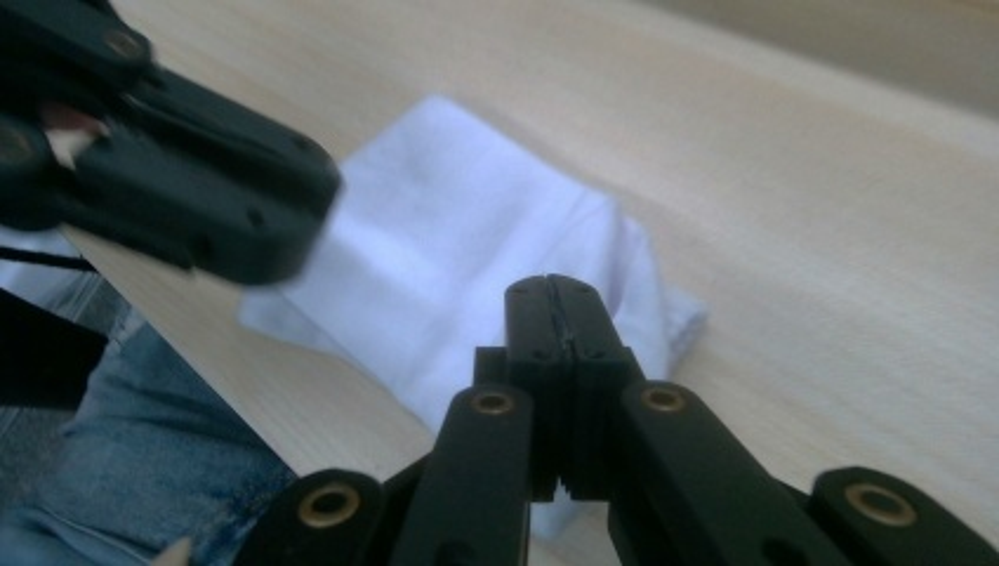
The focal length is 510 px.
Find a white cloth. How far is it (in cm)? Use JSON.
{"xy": [460, 218], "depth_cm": 15.8}
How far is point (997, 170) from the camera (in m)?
0.133
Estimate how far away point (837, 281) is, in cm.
13.9
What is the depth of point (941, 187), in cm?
13.6
